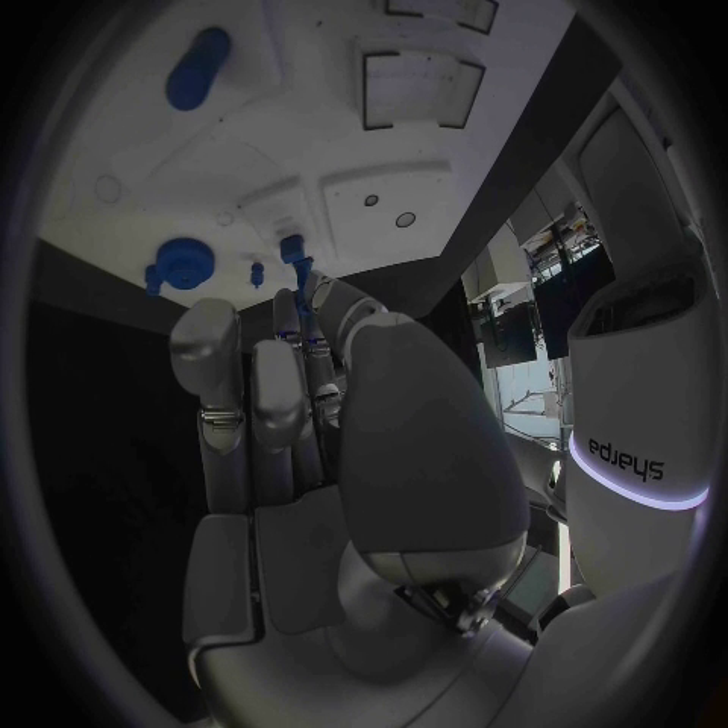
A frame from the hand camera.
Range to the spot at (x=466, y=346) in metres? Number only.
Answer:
1.383
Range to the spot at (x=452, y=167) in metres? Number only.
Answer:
0.136
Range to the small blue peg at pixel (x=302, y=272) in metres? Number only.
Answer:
0.210
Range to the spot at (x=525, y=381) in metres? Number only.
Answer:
2.721
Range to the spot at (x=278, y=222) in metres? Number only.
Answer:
0.155
